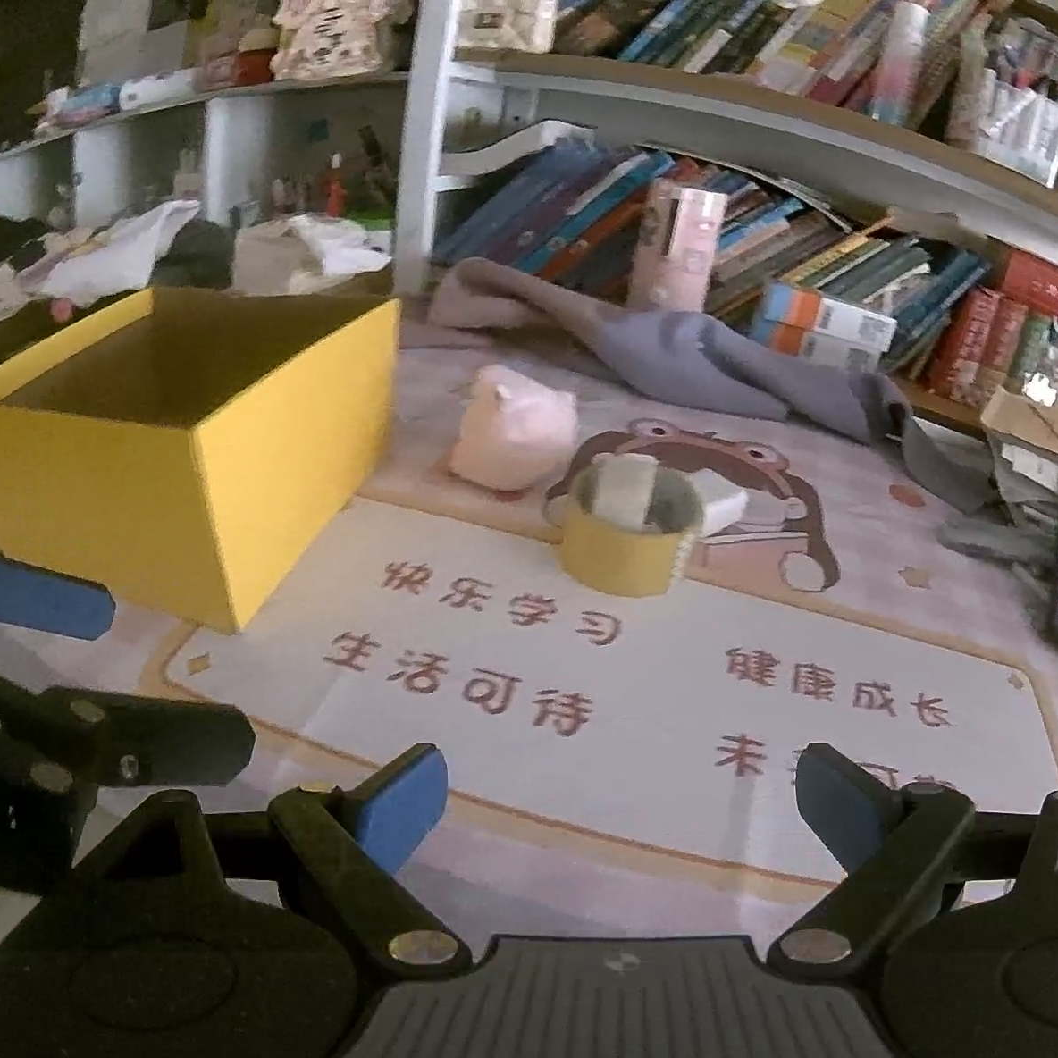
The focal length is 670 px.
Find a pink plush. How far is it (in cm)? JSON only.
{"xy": [518, 425], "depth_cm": 41.0}
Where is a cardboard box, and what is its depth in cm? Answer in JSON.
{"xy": [166, 449], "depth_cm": 24.0}
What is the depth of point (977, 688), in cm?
38.0
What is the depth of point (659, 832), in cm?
27.4
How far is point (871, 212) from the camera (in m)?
0.673
